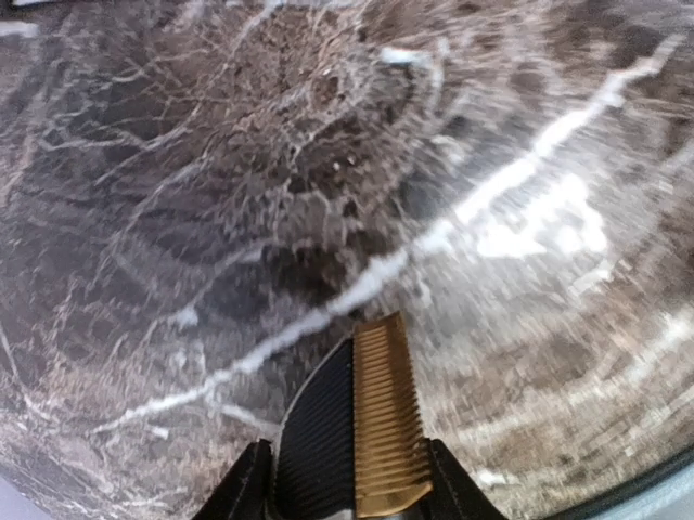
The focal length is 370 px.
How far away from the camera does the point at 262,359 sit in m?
0.114

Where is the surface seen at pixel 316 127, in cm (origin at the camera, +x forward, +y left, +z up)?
(8.2, 0.5, 3.1)

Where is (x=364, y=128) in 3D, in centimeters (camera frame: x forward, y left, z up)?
(8.2, -0.6, 3.1)

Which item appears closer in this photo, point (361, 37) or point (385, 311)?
point (361, 37)

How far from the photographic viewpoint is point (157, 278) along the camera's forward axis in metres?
0.102

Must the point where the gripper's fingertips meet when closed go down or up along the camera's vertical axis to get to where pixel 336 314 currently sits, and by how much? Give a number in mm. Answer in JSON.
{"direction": "up", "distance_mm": 39}

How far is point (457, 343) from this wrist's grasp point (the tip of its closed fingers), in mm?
48

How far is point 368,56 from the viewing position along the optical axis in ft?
0.244

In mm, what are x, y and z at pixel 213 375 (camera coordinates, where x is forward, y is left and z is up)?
(119, 43, -39)

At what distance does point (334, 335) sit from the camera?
0.109 meters

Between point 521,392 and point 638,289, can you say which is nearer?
point 638,289

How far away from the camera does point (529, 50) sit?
0.071m

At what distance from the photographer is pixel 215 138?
8.4 centimetres

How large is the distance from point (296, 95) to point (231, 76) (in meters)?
0.016

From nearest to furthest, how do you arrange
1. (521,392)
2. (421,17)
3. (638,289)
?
(421,17) → (638,289) → (521,392)

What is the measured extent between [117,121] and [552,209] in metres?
0.118

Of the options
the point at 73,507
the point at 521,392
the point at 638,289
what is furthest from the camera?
the point at 73,507

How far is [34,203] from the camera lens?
92mm

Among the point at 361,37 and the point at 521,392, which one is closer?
the point at 361,37

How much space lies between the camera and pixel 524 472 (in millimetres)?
146

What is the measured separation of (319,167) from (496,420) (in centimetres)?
11.3

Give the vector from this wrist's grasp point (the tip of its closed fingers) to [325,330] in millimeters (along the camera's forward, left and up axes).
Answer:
(16, 6, 34)

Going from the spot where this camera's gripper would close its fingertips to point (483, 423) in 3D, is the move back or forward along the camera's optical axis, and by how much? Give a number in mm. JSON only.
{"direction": "forward", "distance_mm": 34}

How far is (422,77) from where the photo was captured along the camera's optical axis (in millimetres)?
76

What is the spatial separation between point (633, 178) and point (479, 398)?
8.9 cm

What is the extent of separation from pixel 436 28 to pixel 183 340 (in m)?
0.115

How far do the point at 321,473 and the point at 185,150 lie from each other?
0.079m
